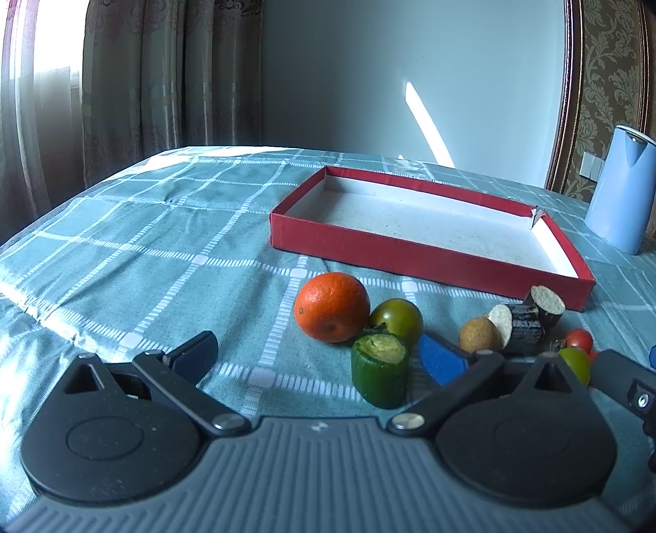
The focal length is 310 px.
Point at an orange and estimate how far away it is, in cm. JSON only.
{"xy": [331, 306], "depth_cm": 16.5}
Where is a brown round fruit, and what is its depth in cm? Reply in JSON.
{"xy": [479, 333], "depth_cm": 16.3}
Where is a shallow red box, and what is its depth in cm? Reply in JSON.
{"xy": [406, 226], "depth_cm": 33.0}
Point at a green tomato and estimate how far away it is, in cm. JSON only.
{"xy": [402, 319], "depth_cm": 16.8}
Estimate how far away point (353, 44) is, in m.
0.968
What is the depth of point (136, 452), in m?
0.044
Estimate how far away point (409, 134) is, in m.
1.069
